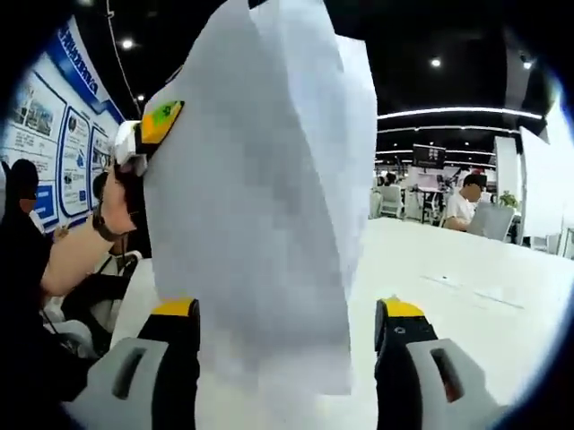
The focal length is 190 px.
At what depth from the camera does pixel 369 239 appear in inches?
24.70

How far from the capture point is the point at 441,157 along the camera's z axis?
2046 mm

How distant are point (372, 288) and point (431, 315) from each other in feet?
0.43

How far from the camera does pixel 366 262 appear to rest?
440 millimetres

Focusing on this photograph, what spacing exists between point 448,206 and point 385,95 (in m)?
2.66

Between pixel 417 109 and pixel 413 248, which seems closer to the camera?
pixel 413 248

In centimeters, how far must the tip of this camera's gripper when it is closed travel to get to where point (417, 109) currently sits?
441.7

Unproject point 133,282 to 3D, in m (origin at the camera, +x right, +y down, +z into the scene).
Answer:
(-0.343, 0.144, 0.298)

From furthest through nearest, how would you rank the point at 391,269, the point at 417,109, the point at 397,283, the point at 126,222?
the point at 417,109
the point at 391,269
the point at 397,283
the point at 126,222

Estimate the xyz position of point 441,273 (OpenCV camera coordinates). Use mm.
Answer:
(362, 131, 319)

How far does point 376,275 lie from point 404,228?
0.53 m

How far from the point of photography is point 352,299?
11.40 inches

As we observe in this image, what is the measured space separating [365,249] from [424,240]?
28.4 centimetres

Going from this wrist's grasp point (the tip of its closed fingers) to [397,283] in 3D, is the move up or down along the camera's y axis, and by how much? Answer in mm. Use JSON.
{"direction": "down", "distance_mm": 78}

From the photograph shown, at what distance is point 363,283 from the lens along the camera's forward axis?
0.34 meters

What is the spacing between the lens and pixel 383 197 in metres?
3.29

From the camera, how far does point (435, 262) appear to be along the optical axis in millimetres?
385

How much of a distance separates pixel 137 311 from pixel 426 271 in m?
0.59

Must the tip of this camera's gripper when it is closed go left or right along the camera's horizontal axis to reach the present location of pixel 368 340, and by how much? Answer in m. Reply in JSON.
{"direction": "right", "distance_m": 0.092}

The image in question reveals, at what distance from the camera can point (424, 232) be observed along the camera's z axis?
669 mm

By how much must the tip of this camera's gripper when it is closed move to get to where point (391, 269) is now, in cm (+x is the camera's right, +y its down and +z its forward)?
(23.4, 6.6, 25.8)

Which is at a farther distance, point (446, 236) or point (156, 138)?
point (446, 236)

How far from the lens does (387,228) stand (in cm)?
76.0

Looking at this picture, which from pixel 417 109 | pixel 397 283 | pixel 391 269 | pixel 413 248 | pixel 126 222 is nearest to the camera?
pixel 126 222

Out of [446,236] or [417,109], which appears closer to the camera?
[446,236]

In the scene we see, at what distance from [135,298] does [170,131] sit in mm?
320

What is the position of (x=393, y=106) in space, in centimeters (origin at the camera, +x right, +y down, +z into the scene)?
(232.7, -245.9, 313.5)
